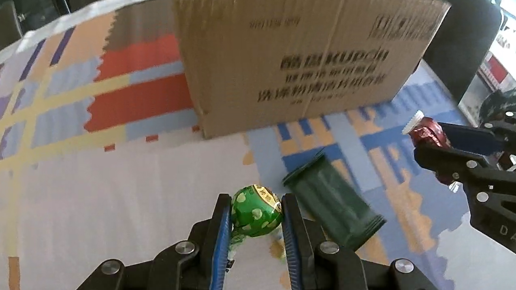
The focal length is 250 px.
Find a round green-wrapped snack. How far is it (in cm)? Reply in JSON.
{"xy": [255, 205], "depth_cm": 10.2}
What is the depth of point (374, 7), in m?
0.143
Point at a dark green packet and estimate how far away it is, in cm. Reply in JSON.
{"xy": [316, 183], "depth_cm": 20.7}
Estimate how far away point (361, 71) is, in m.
0.206
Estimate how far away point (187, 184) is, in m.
0.215
